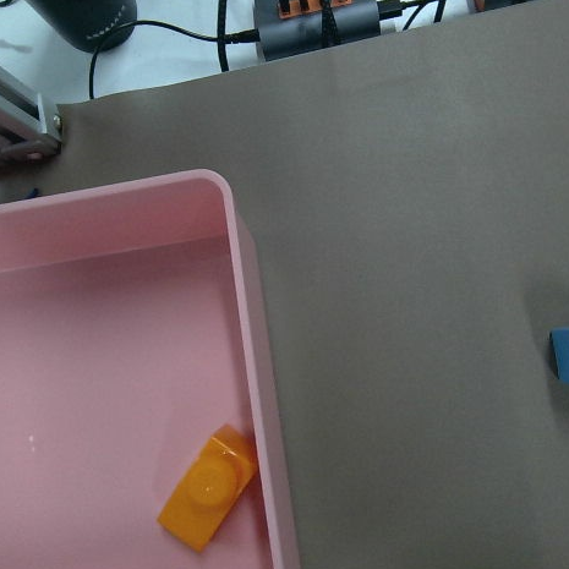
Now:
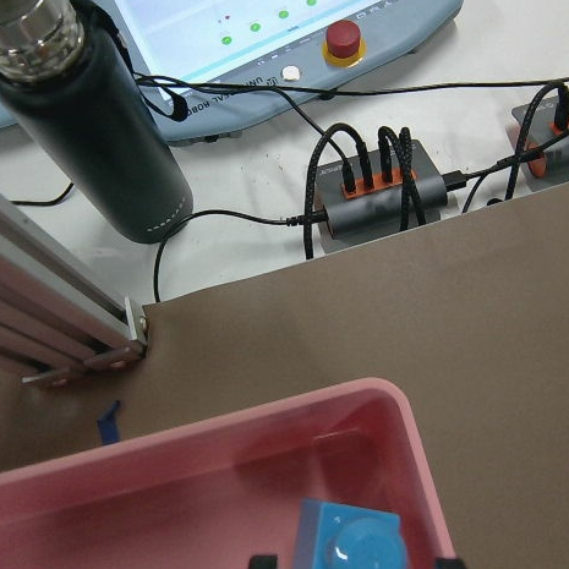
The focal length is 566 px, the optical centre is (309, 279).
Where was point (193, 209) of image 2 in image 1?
[134, 20]
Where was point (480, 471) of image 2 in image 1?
[338, 273]
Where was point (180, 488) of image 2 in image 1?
[86, 265]
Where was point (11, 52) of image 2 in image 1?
out of view
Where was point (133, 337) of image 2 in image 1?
[44, 131]
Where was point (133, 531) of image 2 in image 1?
[47, 295]
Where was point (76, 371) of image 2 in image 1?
out of view
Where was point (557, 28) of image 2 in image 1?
out of view
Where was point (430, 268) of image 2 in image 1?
[325, 90]
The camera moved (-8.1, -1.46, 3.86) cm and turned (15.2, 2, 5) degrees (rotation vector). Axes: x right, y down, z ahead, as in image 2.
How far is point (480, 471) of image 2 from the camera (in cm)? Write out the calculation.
Match in image 1: (338, 273)
Lens distortion: small
Corrected for the turn = (338, 273) rotated by (-15.2, -2, -5) degrees = (325, 424)
Disparity in x = 325 - 480 = -155 px
Pixels from centre = 325 - 309 = 16 px
Depth = (focal length * move right - pixels from centre * move ahead) / disparity = (566 * (-8.1) - 16 * 3.86) / (-155) = (-4584.6 - 61.76) / (-155) = -4646.36 / (-155) = 30.0 cm
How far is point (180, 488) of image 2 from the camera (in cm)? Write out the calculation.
Match in image 1: (86, 265)
Lens distortion: small
Corrected for the turn = (86, 265) rotated by (-15.2, -2, -5) degrees = (61, 440)
Disparity in x = 61 - 180 = -119 px
Pixels from centre = 61 - 309 = -248 px
Depth = (focal length * move right - pixels from centre * move ahead) / disparity = (566 * (-8.1) - (-248) * 3.86) / (-119) = (-4584.6 - (-957.28)) / (-119) = -3627.32 / (-119) = 30.5 cm
